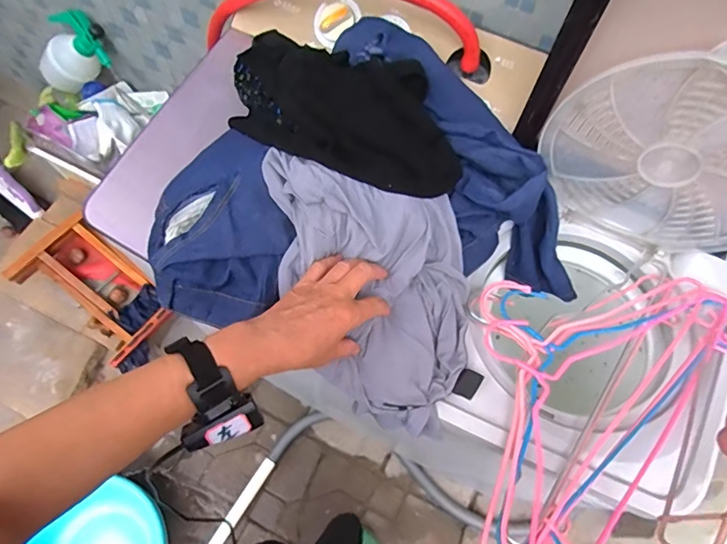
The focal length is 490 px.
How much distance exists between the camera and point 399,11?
0.686m

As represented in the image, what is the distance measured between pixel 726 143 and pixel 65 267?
1.366 metres

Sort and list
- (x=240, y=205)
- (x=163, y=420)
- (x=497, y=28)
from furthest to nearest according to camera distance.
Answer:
(x=497, y=28) > (x=240, y=205) > (x=163, y=420)

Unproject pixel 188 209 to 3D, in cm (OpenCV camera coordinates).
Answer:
(-18.5, -6.6, 51.4)

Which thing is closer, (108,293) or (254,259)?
(254,259)

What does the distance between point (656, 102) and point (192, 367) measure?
1.693 ft

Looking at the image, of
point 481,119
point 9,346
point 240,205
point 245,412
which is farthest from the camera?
point 9,346

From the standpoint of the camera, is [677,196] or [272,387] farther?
[272,387]

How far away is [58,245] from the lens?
4.102ft

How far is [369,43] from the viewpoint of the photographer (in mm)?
635

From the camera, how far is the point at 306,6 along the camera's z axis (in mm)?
708

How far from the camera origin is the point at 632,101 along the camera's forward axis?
19.90 inches

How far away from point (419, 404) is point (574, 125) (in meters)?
0.366

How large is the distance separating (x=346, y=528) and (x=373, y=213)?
577mm

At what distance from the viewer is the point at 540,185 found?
0.572 m

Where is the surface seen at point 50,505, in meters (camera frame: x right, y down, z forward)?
(-0.224, 0.167, 0.347)

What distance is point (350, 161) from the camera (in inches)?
20.77

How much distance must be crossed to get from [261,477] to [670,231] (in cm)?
108.1

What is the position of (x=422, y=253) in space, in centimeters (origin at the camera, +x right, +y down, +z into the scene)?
(6.6, -2.1, 54.4)

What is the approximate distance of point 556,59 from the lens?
517mm

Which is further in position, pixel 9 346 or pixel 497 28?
pixel 9 346

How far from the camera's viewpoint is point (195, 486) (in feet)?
4.078

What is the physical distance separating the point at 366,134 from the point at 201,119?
26.5 centimetres
